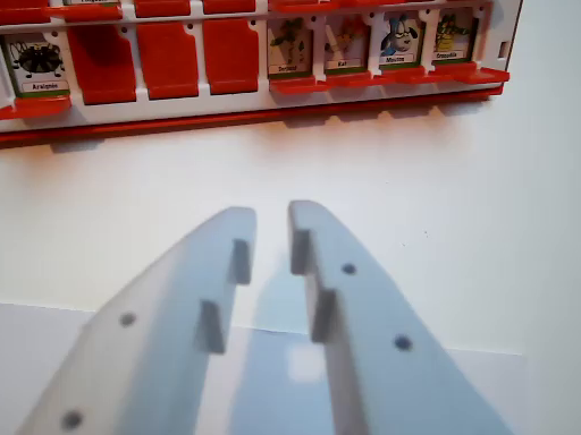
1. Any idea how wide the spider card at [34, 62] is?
Maybe 2.6 centimeters.
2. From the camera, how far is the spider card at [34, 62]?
The depth is 18.7 centimeters.
